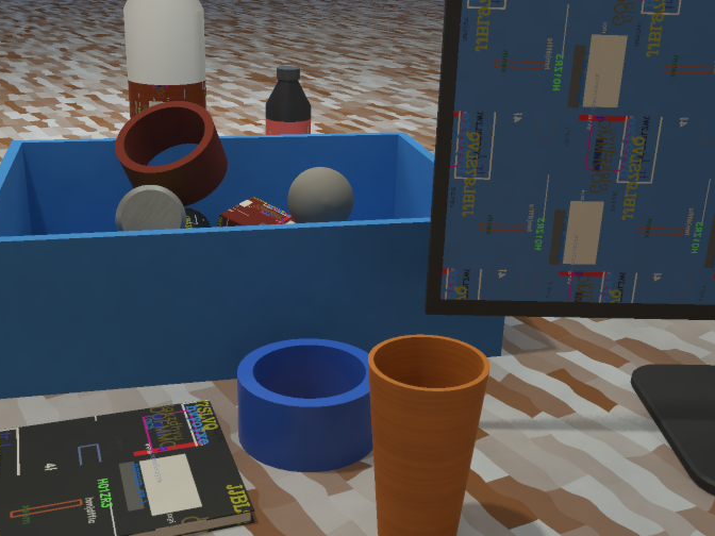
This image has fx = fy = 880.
depth to the book at 76,479 ... 53 cm
the ball at 320,197 minus the cup at 423,431 depth ... 28 cm
proximity winner the surface at 119,166 vs the surface at 52,245 ... the surface at 52,245
